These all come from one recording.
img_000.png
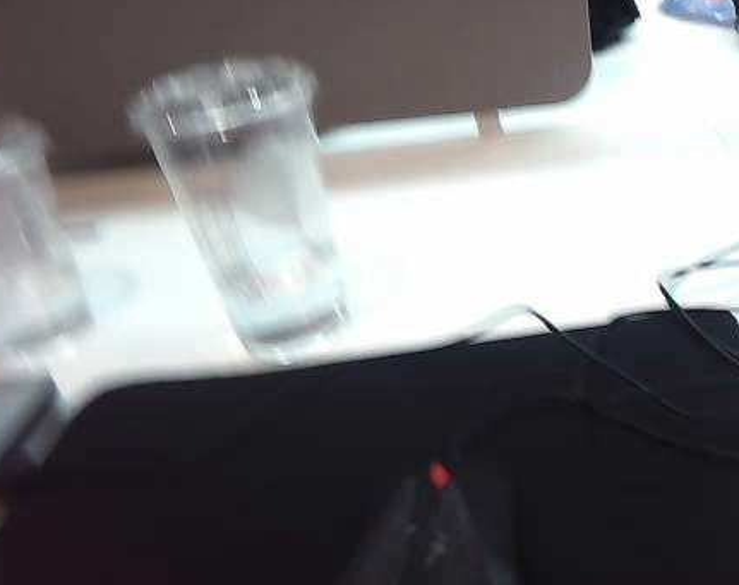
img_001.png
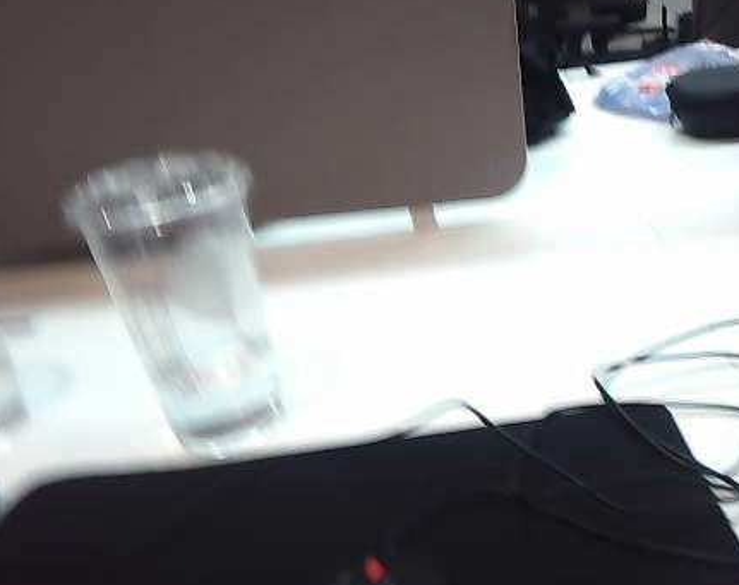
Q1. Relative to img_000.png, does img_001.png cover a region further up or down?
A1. up

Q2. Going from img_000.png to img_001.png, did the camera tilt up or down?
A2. up

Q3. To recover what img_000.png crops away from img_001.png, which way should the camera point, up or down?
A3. up

